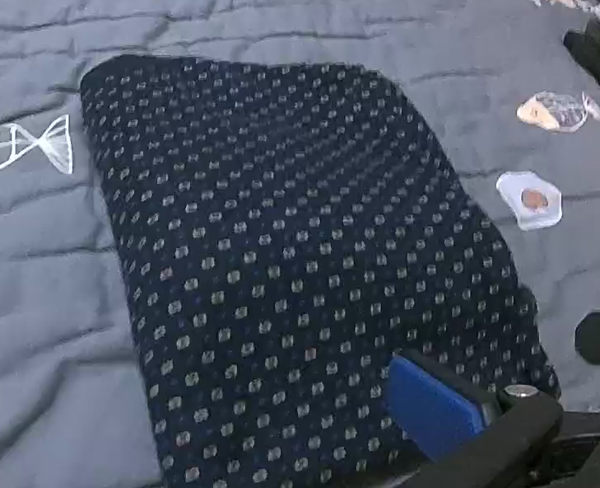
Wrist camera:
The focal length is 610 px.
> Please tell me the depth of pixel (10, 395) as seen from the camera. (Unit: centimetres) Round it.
27
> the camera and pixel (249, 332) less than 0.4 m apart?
yes
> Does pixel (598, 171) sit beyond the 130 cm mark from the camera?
no
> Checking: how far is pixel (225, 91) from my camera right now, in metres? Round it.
0.41
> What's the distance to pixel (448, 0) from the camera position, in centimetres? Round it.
73
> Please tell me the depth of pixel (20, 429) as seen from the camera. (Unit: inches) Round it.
10
